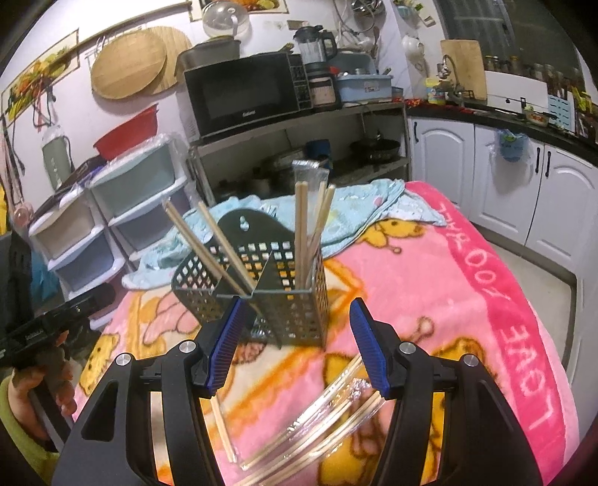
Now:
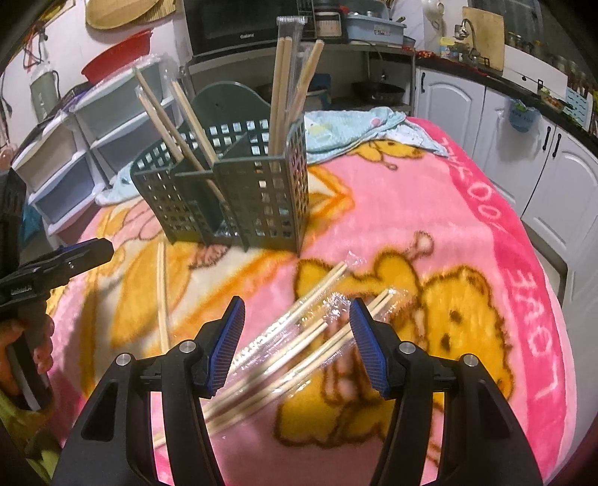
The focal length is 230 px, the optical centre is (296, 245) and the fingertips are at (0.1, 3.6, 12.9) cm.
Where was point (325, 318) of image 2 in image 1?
[349, 398]
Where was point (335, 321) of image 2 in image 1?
[357, 399]
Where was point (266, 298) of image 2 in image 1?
[302, 387]
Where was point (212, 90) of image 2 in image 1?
[236, 213]
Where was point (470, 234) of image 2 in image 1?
[465, 308]
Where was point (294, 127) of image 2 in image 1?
[315, 259]
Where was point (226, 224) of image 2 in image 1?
[259, 323]
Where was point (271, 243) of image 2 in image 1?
[301, 341]
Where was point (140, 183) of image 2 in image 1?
[181, 295]
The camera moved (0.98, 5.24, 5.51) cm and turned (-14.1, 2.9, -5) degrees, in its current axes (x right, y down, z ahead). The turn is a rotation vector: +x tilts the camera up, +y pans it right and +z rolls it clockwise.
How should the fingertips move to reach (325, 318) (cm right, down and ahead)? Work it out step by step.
Same point in image 1: (349, 398)
Lens distortion: too large to triangulate
Estimated depth ≈ 17.9 cm
Right of the camera ≈ 2.3 cm
Down from the camera ≈ 5.9 cm
From the fingertips = (right, down, depth) − fingertips = (2.3, 5.9, 17.9) − (0.1, 3.6, 12.9) = (2.2, 2.3, 5.0) cm
Would closing now pinch that exact spot? no
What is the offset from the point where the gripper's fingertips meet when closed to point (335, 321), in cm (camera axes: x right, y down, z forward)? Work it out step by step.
Same point in image 1: (357, 399)
Lens distortion: too large to triangulate
Estimated depth ≈ 17.7 cm
Right of the camera ≈ 3.1 cm
Down from the camera ≈ 6.1 cm
From the fingertips = (right, down, depth) − fingertips = (3.1, 6.1, 17.7) − (0.1, 3.6, 12.9) = (3.0, 2.5, 4.8) cm
Would closing now pinch that exact spot? no
